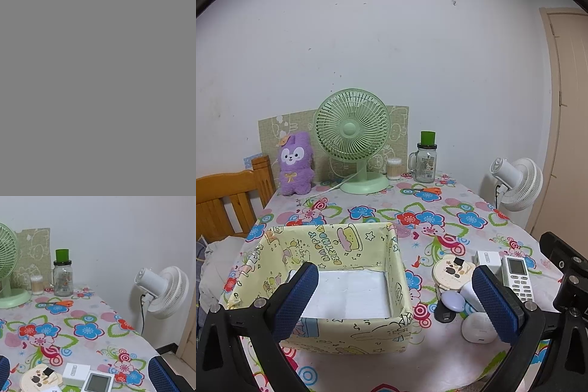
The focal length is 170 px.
From the lens, the table seen at [80, 319] is about 491 mm away.
From the lens, the white fan seen at [164, 292] is about 777 mm away.
From the lens, the round case seen at [38, 383] is about 249 mm away.
From the lens, the small white box seen at [76, 374] is about 261 mm away.
From the lens, the spot at [127, 209] is about 777 mm away.
From the lens, the spot at [130, 375] is about 289 mm away.
The spot at [106, 215] sits 749 mm from the camera.
The spot at [98, 268] sits 832 mm from the camera.
